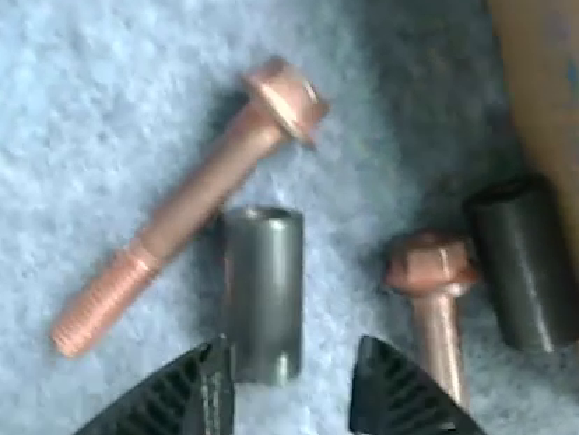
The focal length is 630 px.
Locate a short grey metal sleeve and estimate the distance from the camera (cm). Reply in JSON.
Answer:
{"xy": [262, 294], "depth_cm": 12.5}

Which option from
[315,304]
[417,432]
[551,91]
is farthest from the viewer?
[315,304]

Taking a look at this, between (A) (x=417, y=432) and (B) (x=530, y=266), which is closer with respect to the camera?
(A) (x=417, y=432)

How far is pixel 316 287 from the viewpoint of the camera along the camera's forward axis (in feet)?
0.459

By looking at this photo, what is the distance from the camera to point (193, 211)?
0.127m

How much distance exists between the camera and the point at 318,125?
134 millimetres

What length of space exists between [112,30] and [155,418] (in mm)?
76

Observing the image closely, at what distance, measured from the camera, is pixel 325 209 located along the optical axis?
13.7cm

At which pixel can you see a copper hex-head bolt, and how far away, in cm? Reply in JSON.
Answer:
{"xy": [192, 203], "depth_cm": 12.6}

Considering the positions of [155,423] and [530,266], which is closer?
[155,423]

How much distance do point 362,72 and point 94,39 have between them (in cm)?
5.5

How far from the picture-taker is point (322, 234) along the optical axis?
138 millimetres

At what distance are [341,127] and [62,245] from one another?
0.064 meters

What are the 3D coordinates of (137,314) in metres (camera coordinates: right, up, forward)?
(-0.033, -0.021, 0.137)

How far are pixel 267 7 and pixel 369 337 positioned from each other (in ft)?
0.229

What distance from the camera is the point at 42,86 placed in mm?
127

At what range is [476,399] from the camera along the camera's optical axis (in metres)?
0.148

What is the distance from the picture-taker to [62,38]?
126mm

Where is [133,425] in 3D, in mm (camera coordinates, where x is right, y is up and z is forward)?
(-24, -32, 97)
